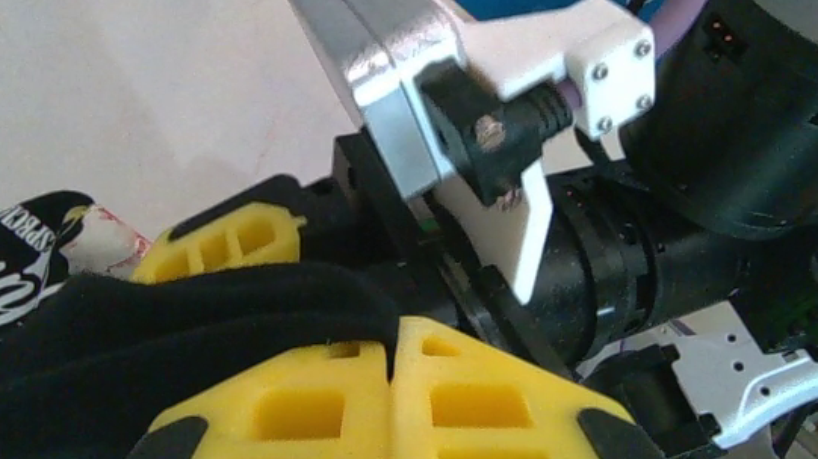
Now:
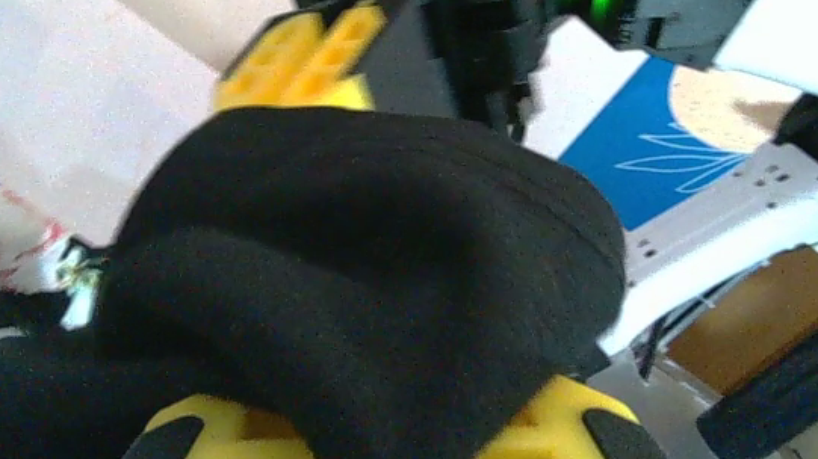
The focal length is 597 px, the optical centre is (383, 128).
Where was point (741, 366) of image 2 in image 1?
out of view
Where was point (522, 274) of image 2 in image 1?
on the gripper
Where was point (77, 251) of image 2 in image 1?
hidden
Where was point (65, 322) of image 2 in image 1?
hidden
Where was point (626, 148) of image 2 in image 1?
hidden
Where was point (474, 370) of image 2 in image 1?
on the gripper
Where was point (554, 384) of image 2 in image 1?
on the gripper
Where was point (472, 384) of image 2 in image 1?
on the gripper
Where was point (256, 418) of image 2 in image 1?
on the gripper
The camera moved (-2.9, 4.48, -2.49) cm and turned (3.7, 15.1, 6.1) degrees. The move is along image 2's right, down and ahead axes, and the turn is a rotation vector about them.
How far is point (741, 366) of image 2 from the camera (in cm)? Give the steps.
Match in image 1: out of view, so can't triangulate
Depth ≈ 91.3 cm
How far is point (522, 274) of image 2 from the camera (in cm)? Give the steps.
Match in image 1: it moves with the camera, so can't triangulate
Depth ≈ 6.8 cm
